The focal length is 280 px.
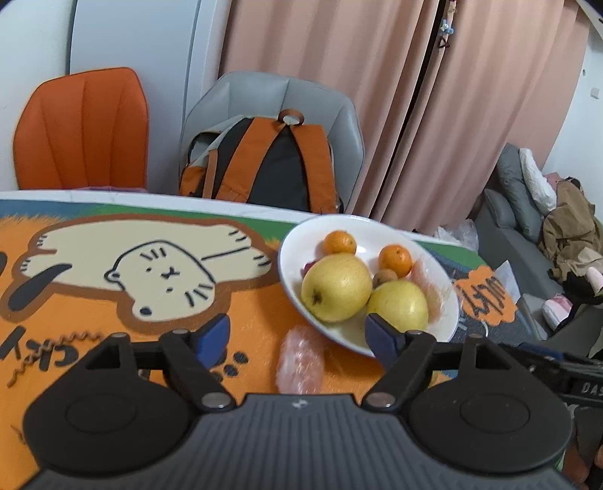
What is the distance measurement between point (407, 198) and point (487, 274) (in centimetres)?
134.1

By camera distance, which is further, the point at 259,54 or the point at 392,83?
the point at 392,83

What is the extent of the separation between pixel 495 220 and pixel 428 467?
207.1cm

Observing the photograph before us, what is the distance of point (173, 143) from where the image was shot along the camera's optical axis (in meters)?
0.857

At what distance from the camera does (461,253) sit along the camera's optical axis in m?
0.447

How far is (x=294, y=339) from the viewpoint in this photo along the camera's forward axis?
22.4cm

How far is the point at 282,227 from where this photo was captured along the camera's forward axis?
1.256ft

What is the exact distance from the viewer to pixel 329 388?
218mm

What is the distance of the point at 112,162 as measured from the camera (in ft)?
2.374

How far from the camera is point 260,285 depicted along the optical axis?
292 mm

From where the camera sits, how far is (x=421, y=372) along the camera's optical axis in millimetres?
73

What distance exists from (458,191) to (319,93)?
1.458 m

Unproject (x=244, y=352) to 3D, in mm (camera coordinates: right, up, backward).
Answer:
(-46, -87, -228)

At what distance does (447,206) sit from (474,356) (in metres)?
1.971

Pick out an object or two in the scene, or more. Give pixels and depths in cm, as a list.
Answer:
- plate (290, 271): 26.9 cm
- counter (251, 308): 26.7 cm

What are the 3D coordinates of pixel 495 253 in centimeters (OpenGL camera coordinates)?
(132.5, -1.8, -155.1)

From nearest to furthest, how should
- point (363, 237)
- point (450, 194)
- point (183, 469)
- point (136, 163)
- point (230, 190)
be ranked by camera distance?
point (183, 469) < point (363, 237) < point (230, 190) < point (136, 163) < point (450, 194)

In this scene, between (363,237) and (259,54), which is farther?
(259,54)
